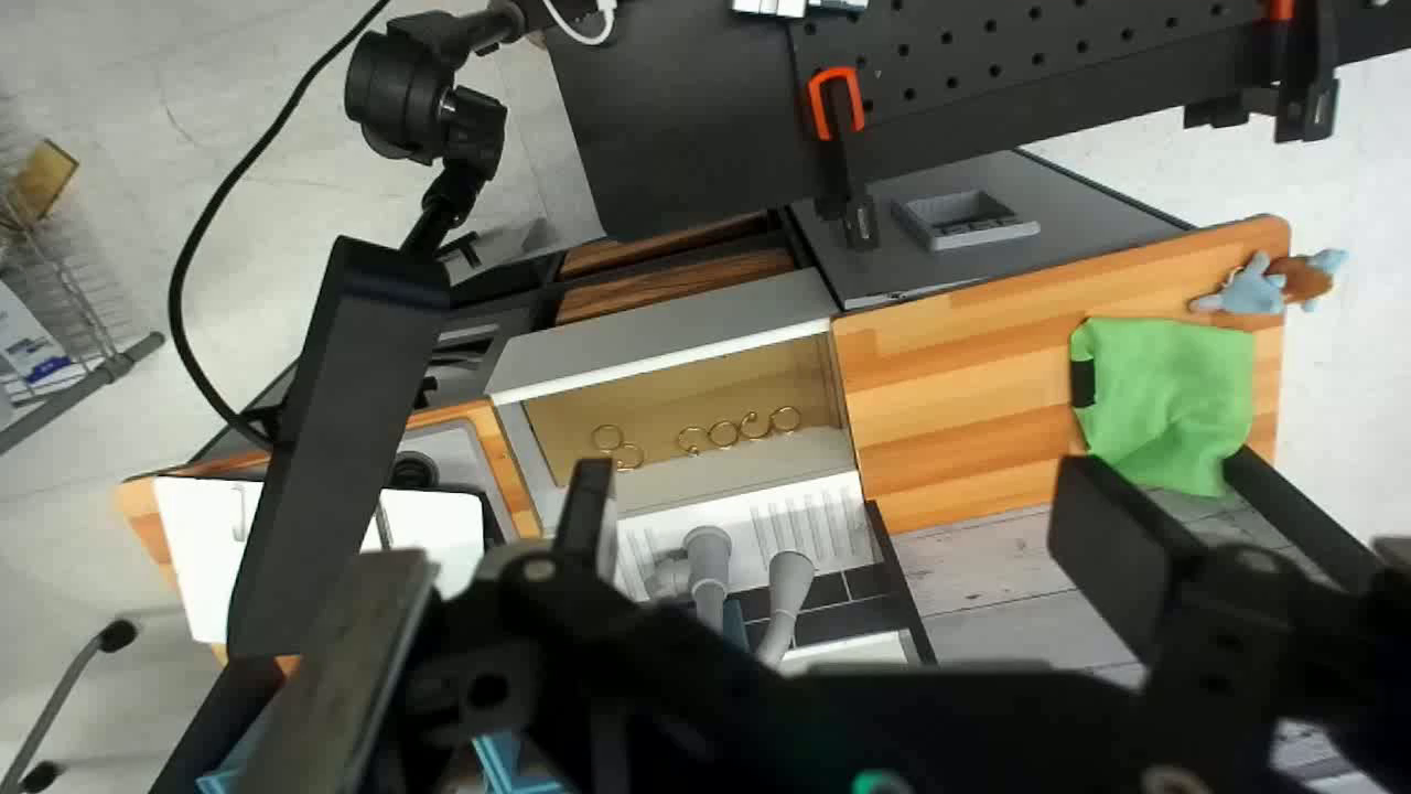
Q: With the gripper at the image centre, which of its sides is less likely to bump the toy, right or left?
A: Left.
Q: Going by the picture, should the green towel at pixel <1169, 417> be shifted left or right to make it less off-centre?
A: Left.
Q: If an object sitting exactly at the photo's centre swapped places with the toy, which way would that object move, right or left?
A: Right.
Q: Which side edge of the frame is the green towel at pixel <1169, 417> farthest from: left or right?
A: Left.
